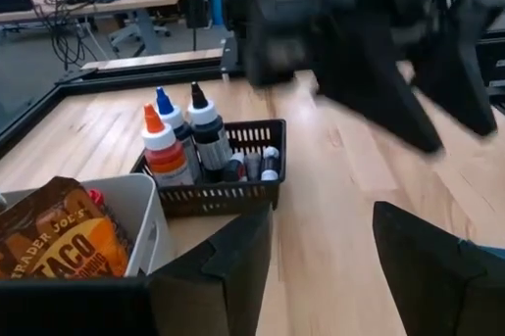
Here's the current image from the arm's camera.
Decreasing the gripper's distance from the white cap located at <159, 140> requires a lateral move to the left.
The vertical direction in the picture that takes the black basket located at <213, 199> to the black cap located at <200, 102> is up.
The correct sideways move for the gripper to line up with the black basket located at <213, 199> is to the left.
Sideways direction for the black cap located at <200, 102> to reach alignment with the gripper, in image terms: right.
